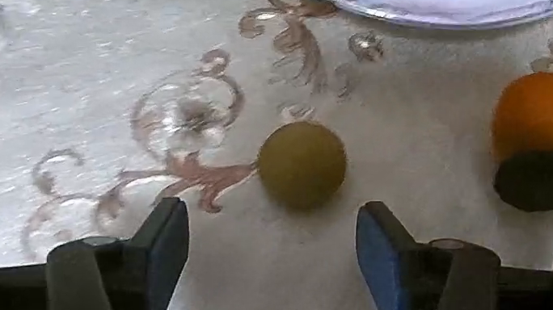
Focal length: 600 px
Input: Suppose a coordinate system puts the small green fruit @ (301,164) at a higher x than the orange @ (544,115). Toward which image side, left or right, does x increase?
A) right
B) left
Output: B
Input: Pushing the small green fruit @ (301,164) in a straight line until it touches the orange @ (544,115): which way does the small green fruit @ (301,164) travel in the camera's view, right or left?
A) right
B) left
Output: A
